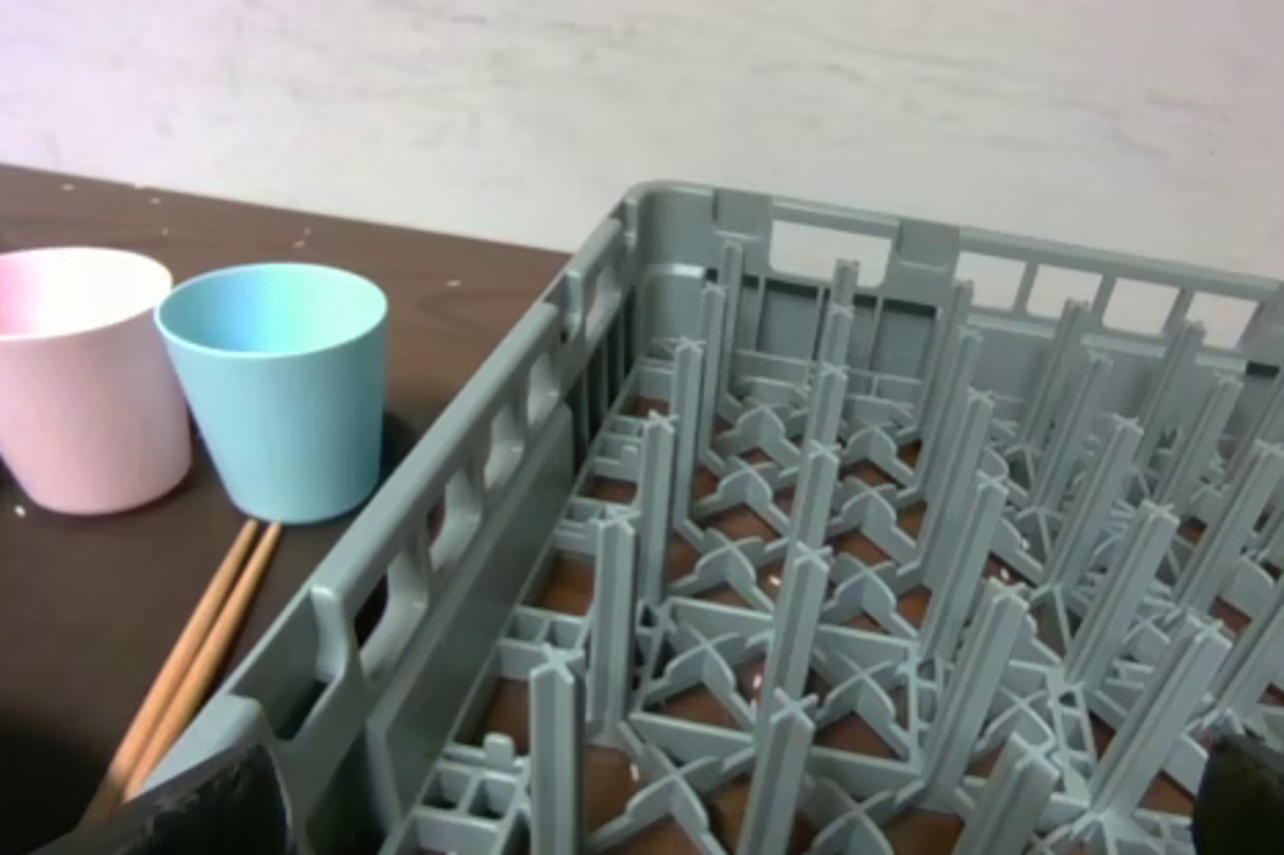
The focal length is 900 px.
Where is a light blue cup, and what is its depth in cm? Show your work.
Location: (270, 328)
Edge pixels: (272, 265), (272, 520)
Span in the image = 520 − 265 = 255 px
Physical span ≈ 10.1 cm
Distance = focal length × physical span ÷ span in the image = 900 × 10.1 ÷ 255 = 35.6 cm
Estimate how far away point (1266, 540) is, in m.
0.403
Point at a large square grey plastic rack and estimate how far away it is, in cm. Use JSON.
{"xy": [881, 534], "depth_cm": 38.0}
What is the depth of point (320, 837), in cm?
21.1
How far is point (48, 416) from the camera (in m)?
0.306
